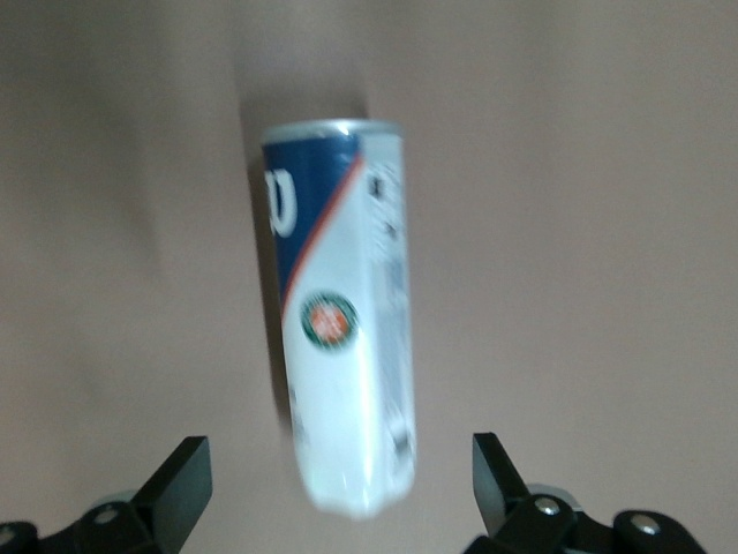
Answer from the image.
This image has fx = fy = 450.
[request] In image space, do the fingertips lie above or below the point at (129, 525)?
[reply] above
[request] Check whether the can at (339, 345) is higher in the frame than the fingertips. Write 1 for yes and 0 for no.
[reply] 1
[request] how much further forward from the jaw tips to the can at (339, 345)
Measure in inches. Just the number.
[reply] 2.8
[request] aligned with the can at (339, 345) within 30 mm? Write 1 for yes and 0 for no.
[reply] 1
